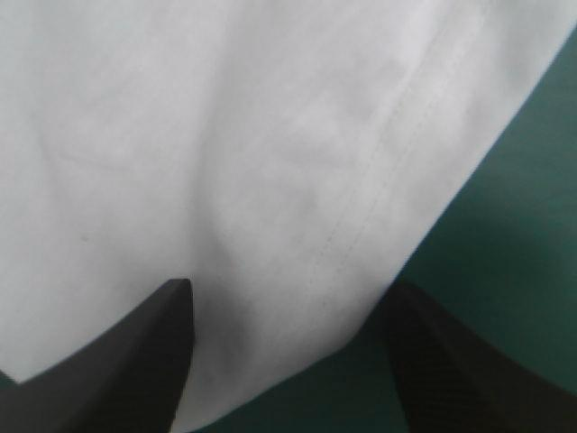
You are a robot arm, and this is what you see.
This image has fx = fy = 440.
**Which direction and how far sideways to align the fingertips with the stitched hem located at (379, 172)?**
right: 0.021 m

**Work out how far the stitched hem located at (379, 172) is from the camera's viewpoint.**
0.108 m

